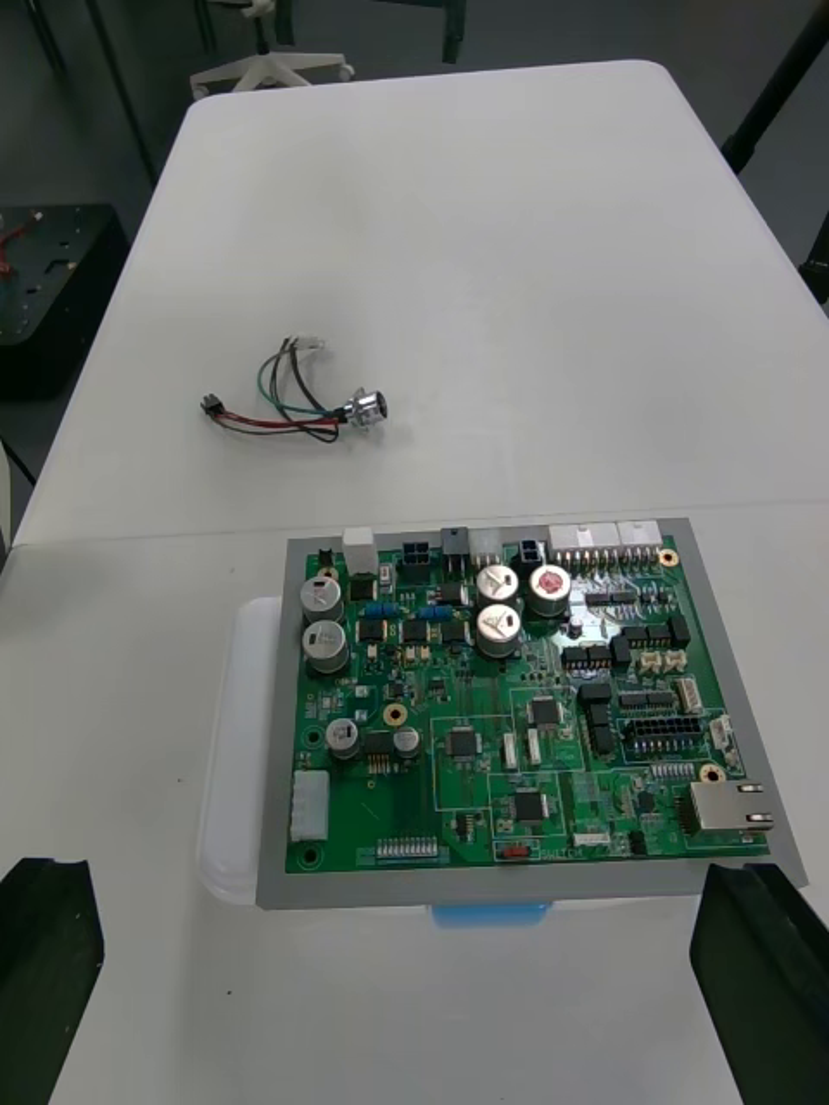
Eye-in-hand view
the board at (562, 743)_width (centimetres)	17.2
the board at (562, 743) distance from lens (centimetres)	26.7
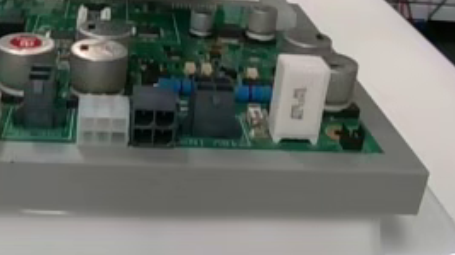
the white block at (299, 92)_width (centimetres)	1.5
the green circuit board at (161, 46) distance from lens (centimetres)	25.7
